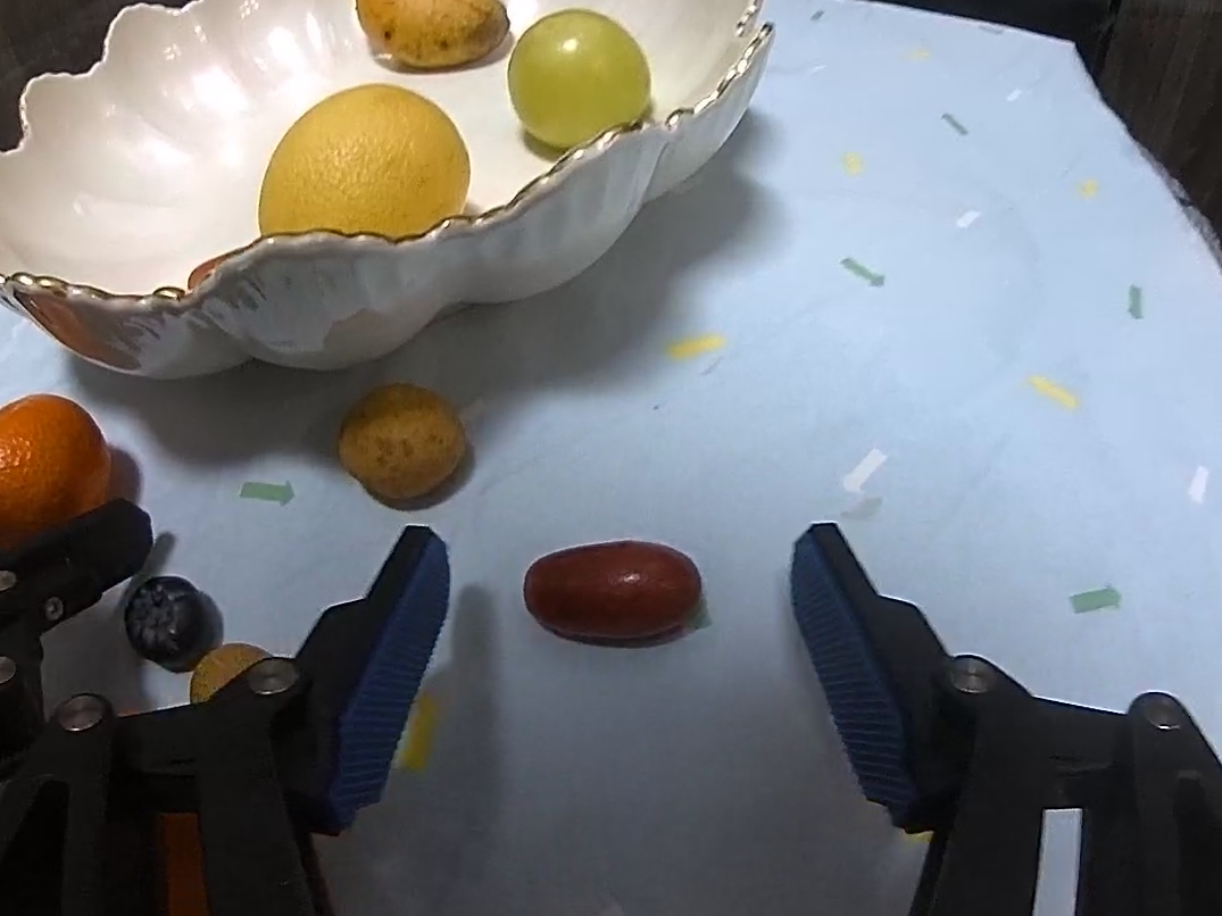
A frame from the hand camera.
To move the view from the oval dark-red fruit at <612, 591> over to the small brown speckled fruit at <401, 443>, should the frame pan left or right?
Left
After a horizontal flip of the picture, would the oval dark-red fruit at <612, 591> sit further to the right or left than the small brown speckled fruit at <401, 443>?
Left
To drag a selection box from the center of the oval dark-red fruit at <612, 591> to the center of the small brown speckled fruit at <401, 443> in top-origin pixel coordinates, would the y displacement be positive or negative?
Negative
